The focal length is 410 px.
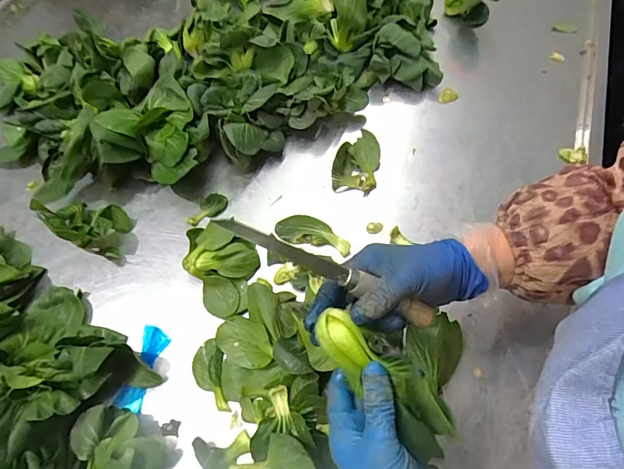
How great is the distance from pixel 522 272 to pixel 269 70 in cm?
46.1

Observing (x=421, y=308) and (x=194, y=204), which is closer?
(x=421, y=308)

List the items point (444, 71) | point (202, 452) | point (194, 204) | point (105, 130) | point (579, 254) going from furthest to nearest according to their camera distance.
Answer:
point (444, 71), point (194, 204), point (105, 130), point (202, 452), point (579, 254)

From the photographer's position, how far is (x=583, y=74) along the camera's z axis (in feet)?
2.088

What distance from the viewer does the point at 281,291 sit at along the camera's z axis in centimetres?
50.3

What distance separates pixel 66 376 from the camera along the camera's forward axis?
1.385 ft

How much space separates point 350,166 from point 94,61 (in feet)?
1.347

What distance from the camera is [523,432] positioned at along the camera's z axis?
1.369 feet

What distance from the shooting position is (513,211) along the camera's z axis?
35.8 centimetres

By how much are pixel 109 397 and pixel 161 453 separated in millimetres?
90

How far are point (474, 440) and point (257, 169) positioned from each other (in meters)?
0.431

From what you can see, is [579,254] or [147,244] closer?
[579,254]

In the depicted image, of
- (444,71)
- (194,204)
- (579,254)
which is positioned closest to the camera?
(579,254)

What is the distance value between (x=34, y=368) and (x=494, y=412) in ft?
1.590

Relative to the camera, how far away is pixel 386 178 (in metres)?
0.575

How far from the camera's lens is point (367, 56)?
623 mm

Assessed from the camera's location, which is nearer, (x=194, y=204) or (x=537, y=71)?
(x=194, y=204)

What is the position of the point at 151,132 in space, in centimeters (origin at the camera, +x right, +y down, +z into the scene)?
(-21.7, -13.8, 54.9)

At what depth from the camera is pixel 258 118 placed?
559 mm

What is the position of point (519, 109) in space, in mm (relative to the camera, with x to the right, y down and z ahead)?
(305, -183, 597)

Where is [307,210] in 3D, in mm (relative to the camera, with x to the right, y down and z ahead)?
(-7, -33, 557)

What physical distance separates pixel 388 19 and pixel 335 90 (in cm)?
16.4

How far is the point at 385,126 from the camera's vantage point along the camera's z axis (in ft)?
2.044
